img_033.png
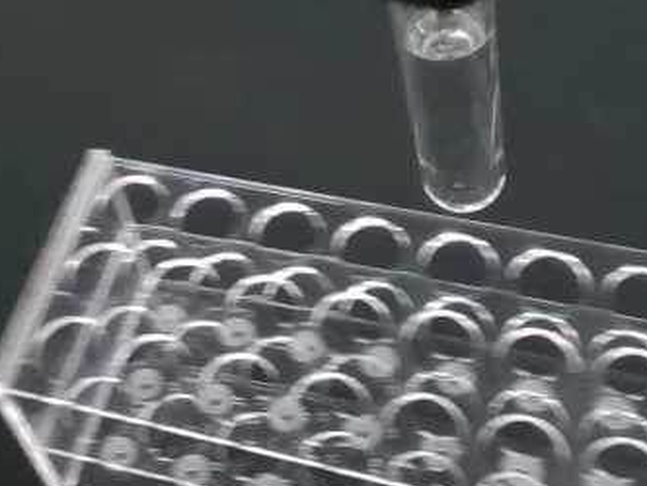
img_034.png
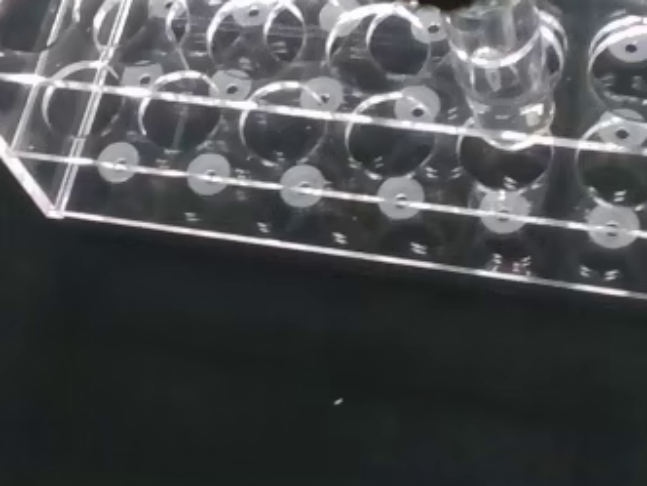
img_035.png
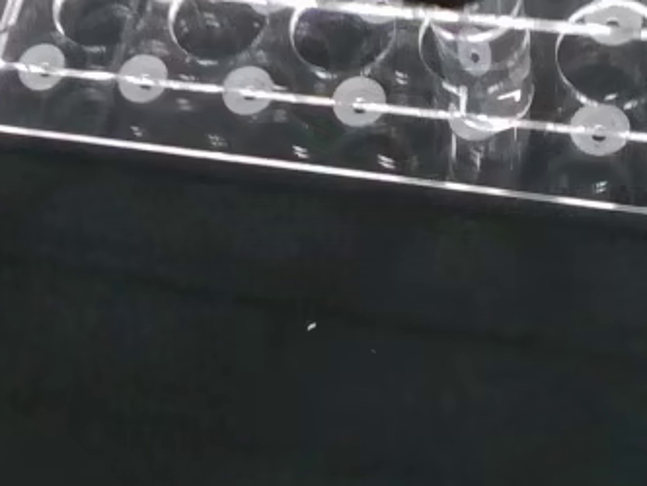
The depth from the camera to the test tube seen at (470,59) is 0.24 meters.
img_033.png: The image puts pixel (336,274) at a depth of 0.39 meters.
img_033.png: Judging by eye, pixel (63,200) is 0.43 meters from the camera.
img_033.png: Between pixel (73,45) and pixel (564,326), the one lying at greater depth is pixel (73,45).
